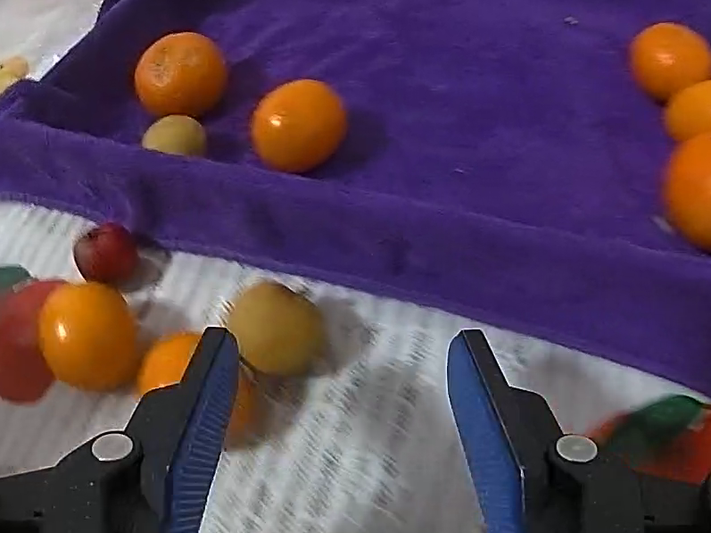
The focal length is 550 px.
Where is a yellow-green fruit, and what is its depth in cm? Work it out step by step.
Pixel: (275, 326)
Opposite edges: (254, 283), (302, 374)
Span in pixels = sqrt((302 - 254)^2 + (374 - 283)^2) = 103 px
Actual span: about 3.0 cm
Depth = focal length * actual span / span in pixels = 550 * 3.0 / 103 = 16.0 cm
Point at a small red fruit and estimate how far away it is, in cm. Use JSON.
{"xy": [106, 250], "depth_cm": 17.5}
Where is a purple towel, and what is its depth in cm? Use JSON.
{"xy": [463, 129], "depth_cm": 21.0}
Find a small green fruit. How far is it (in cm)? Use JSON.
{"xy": [174, 135], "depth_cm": 19.9}
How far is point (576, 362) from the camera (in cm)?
14.9
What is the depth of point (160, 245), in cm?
19.1
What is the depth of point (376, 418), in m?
0.15
